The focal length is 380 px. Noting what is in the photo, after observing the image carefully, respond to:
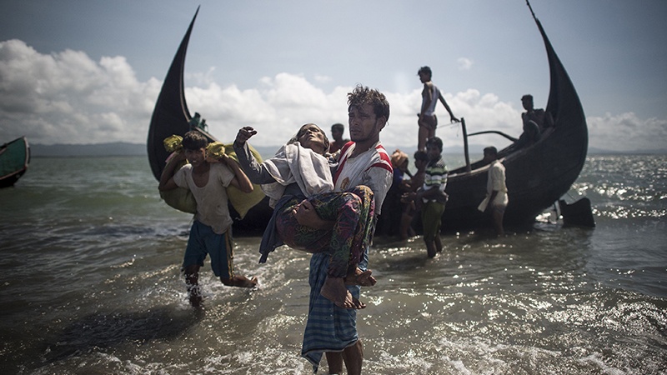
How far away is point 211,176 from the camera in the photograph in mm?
3645

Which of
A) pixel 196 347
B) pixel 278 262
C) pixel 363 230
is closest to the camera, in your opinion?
pixel 363 230

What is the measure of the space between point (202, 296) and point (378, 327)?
207cm

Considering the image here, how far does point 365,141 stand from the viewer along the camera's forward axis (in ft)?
7.25

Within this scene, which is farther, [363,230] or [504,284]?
[504,284]

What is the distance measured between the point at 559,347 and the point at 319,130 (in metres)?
2.64

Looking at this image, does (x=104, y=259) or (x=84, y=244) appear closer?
(x=104, y=259)

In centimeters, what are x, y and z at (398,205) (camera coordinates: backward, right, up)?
(-780, 135, -37)

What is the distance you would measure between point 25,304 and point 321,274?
3.99 m

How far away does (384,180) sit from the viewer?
204 centimetres

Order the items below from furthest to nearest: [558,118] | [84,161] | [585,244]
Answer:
[84,161]
[558,118]
[585,244]

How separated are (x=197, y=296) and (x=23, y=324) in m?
1.61

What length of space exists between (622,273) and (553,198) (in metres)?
4.13

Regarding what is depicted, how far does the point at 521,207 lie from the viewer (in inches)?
336

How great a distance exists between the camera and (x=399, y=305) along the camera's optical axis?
404 cm

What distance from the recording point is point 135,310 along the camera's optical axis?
409cm

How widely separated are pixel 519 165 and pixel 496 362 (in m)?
6.27

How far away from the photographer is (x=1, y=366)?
2.95 meters

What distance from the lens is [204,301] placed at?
14.0ft

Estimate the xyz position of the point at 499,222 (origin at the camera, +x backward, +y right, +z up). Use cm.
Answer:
(-763, 336, -72)

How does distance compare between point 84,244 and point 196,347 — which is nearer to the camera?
point 196,347

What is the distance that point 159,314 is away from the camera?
13.0 feet

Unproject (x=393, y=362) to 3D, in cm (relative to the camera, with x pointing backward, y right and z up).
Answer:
(-293, 46, -136)
